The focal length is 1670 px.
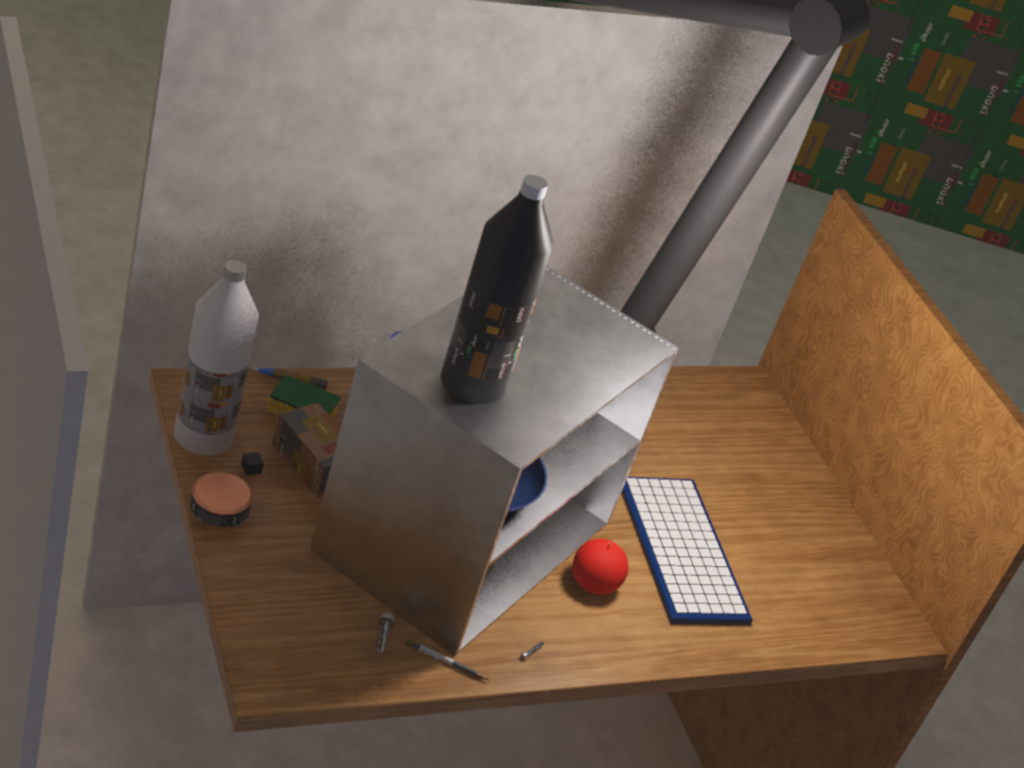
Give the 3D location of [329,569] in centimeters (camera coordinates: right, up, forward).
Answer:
(-25.5, -25.9, 233.0)

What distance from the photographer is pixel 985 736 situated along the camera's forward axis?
346.9 cm

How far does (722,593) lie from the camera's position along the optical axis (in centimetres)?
247.5

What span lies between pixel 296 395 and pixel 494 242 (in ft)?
2.16

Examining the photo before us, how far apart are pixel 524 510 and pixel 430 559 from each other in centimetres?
14.6

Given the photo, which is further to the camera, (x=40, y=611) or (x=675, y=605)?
(x=675, y=605)

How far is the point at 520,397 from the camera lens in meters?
2.17

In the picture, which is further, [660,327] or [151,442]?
[660,327]

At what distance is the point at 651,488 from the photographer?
262.7cm

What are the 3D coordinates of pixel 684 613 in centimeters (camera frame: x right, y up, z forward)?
(25.0, -33.3, 242.5)

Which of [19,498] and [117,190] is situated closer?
[19,498]

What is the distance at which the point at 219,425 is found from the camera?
2.42 m

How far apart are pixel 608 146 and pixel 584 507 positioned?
2.058 ft

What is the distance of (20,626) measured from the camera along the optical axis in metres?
1.99

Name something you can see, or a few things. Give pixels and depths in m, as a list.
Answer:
- bottle [216,364]: 2.342 m
- keyboard [684,552]: 2.524 m

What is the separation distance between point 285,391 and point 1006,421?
106.8 cm

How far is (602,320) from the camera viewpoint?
2.35m

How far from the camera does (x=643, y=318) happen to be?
261.7 centimetres
